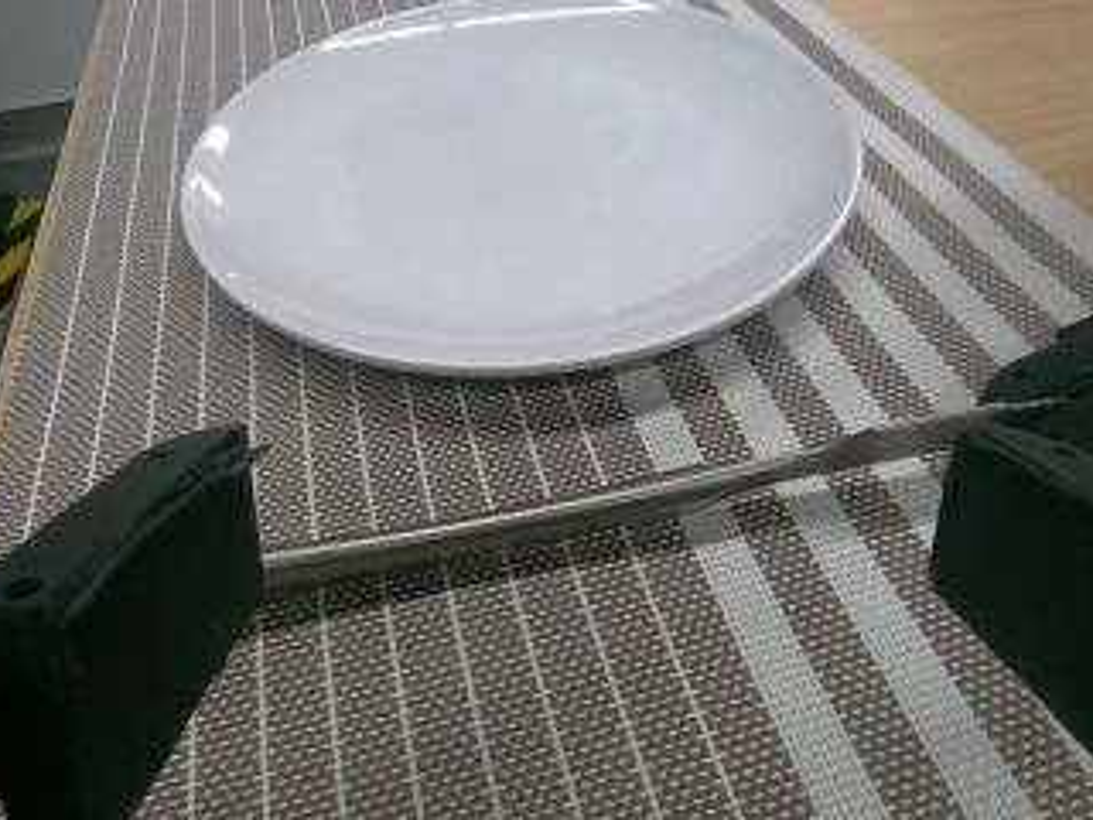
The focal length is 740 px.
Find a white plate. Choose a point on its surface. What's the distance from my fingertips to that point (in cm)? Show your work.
Where the fingertips would meet: pixel (581, 458), depth: about 11.4 cm
White plate: pixel (517, 186), depth: about 23.0 cm
Ahead = object depth - fingertip depth = 23.0 - 11.4 = 11.6 cm
Right of the fingertips: about -1.0 cm
Down from the fingertips: about -7.7 cm
Total distance = sqrt(ahead^2 + right^2 + down^2) = sqrt(11.6^2 + (-1.0)^2 + (-7.7)^2) = 14.0 cm
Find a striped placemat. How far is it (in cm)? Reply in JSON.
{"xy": [715, 664], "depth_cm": 13.7}
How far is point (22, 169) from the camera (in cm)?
139.2
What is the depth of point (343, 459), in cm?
17.2
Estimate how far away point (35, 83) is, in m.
1.362
